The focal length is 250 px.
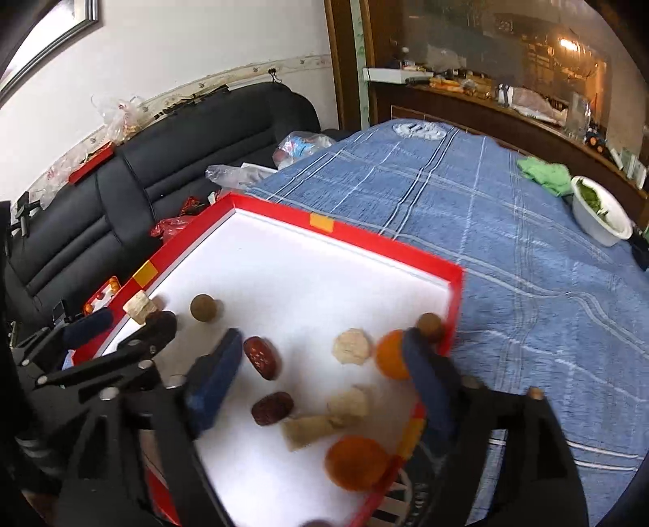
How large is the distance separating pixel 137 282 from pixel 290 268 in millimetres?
146

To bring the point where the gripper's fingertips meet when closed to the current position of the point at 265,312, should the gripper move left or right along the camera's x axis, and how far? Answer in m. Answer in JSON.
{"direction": "left", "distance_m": 0.043}

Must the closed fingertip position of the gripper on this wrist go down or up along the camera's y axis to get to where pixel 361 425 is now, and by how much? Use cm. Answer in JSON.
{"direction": "down", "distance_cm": 5.6}

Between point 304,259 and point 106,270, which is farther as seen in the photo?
point 106,270

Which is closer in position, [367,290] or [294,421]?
[294,421]

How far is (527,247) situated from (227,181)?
0.760m

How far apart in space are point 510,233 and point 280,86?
3.552ft

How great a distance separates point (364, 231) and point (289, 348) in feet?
0.357

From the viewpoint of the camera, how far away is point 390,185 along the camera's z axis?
0.992ft

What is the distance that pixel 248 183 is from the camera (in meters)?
0.693

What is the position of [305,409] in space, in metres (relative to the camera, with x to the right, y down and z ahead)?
(-0.010, 0.086, 0.134)

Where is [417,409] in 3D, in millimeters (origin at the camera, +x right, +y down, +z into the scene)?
(55, 82, 119)

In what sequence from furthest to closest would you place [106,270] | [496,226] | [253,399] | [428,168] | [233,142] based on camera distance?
[233,142] → [106,270] → [428,168] → [496,226] → [253,399]

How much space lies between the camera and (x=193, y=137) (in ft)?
2.541

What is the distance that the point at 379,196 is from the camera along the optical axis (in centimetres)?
28.8

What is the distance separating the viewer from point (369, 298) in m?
0.185

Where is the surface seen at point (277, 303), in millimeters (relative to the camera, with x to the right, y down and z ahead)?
(-34, 27, 188)

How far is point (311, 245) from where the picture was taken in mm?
226

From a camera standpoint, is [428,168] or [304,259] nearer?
[304,259]

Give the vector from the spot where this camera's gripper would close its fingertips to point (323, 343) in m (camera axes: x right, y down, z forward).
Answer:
(0.000, 0.014, 0.034)

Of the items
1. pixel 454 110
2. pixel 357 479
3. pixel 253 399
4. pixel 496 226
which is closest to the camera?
pixel 357 479

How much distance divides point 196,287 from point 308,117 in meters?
1.082

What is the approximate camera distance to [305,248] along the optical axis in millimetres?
224

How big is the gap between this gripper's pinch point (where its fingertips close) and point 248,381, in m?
0.065

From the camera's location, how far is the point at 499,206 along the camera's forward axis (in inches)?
10.05

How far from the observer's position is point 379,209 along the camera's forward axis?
0.270 m
